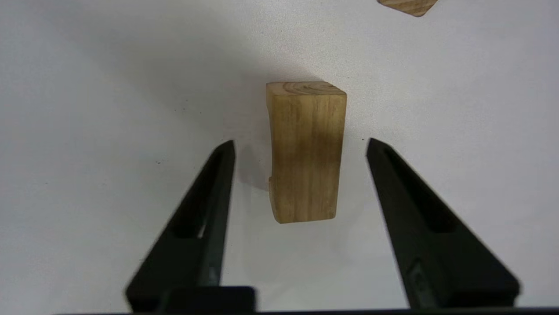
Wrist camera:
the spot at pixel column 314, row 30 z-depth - 13.0 centimeters
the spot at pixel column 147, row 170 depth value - 14.3 centimeters
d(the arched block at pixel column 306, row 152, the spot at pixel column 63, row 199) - 12.4 centimeters
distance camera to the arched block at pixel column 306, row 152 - 12.0 centimeters
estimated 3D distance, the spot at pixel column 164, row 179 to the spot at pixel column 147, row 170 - 0.9 centimeters
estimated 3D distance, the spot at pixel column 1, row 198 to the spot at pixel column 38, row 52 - 7.4 centimeters
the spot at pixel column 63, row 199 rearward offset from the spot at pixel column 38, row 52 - 2.7 centimeters
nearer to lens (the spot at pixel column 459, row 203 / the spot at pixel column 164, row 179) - The spot at pixel column 164, row 179
